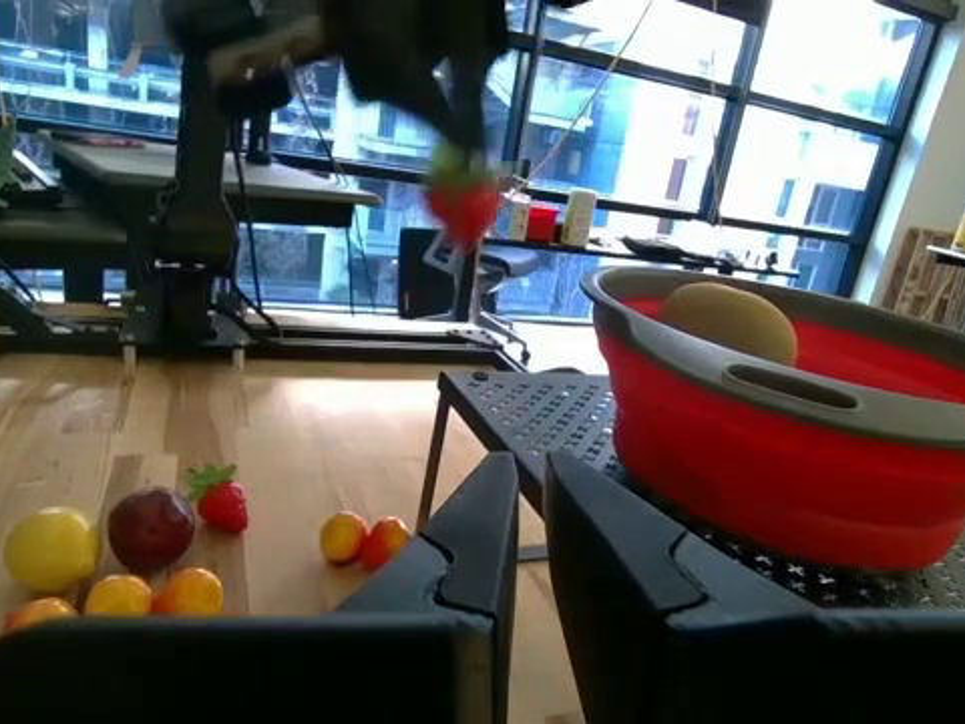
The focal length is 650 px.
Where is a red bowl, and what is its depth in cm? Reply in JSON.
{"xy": [837, 455], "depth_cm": 19.0}
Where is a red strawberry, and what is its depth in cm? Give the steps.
Location: (216, 493)
Opposite edges: (212, 466), (223, 530)
Size in the image = sqrt((223 - 212)^2 + (530 - 466)^2) = 65 px
Physical size ≈ 4.4 cm
Distance = focal length * physical size / size in the image = 650 * 4.4 / 65 = 44.0 cm
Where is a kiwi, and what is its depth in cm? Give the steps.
Location: (726, 314)
Opposite edges: (667, 296), (797, 339)
Size in the image = sqrt((797 - 667)^2 + (339 - 296)^2) = 137 px
Physical size ≈ 6.0 cm
Distance = focal length * physical size / size in the image = 650 * 6.0 / 137 = 28.5 cm
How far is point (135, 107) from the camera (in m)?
3.05
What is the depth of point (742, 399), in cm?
17.8
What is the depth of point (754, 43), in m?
3.74
